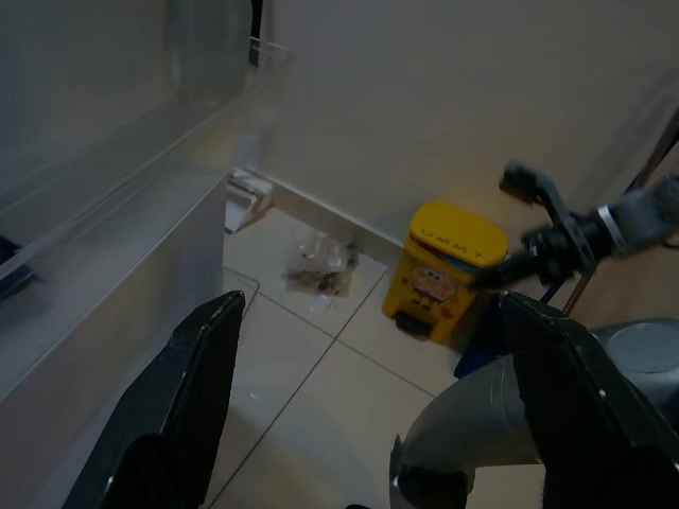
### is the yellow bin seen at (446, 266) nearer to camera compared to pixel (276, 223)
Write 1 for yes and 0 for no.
1

